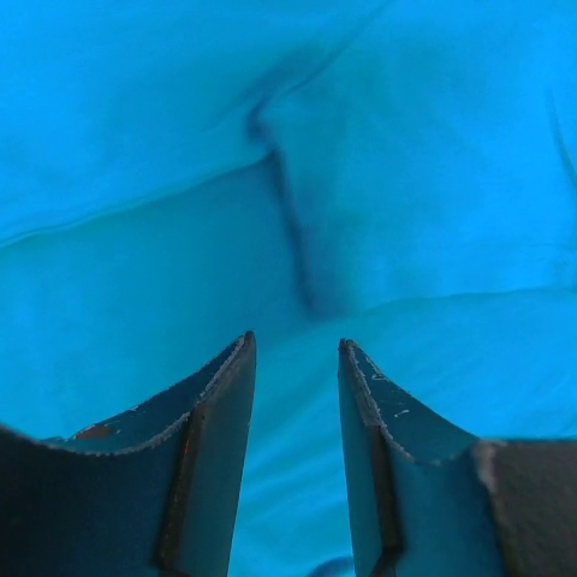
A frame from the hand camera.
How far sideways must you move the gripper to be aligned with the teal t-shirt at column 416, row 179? About 4.5 centimeters right, I think.
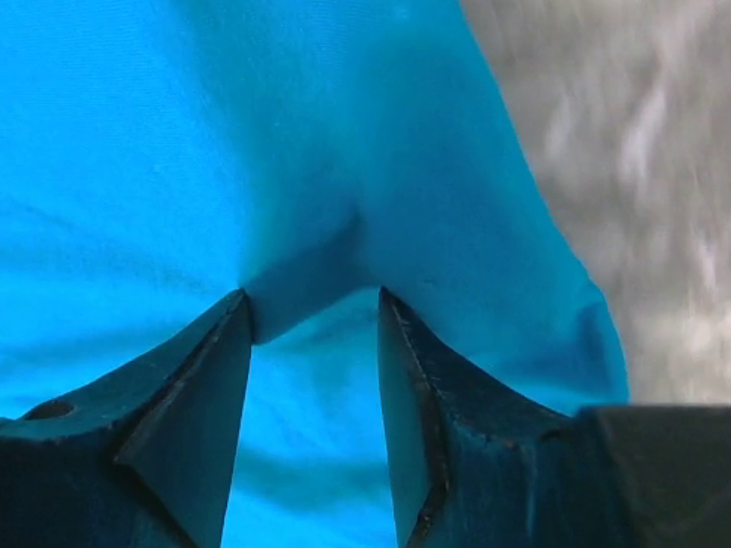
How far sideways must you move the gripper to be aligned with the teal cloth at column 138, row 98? About 3.9 centimeters left, I think.
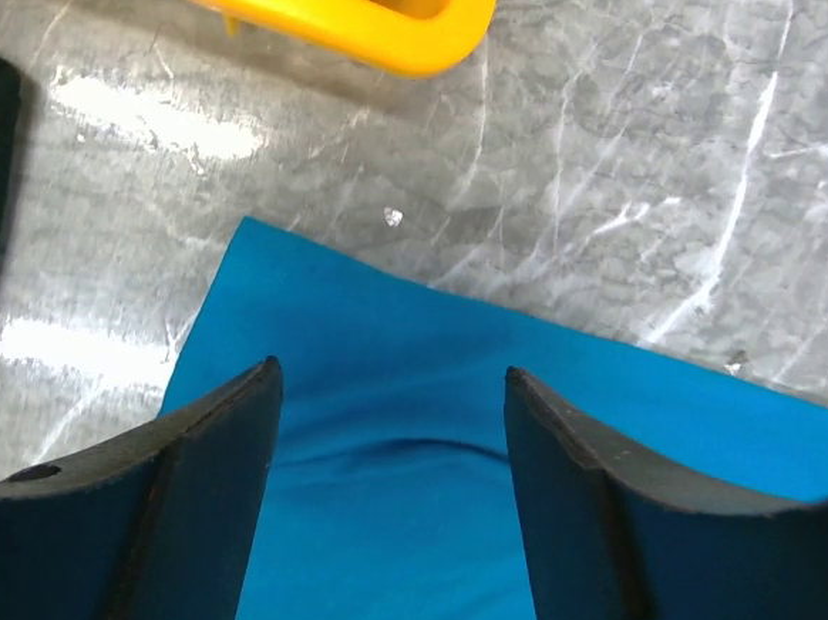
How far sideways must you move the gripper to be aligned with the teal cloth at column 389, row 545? About 0.4 centimeters left, I think.
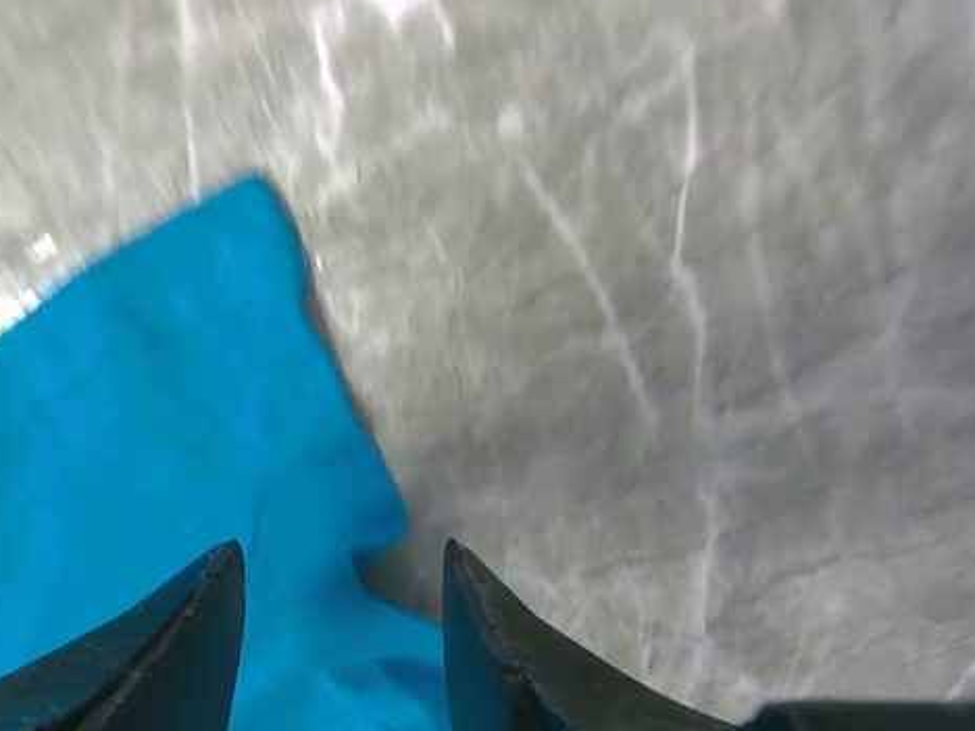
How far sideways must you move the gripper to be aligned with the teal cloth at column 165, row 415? About 3.9 centimeters left, I think.
